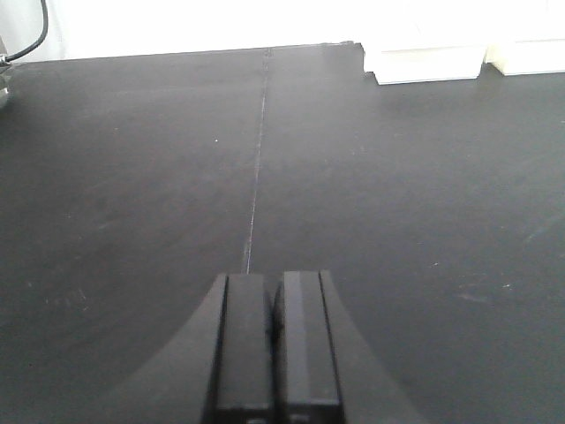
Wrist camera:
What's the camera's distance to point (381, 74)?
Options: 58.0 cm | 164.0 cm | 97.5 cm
58.0 cm
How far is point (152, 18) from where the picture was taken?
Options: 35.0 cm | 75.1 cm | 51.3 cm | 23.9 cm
75.1 cm
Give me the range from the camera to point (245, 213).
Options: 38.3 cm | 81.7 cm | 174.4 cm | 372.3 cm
38.3 cm
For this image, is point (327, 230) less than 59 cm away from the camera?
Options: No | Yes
Yes
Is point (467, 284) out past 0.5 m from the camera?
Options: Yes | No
No
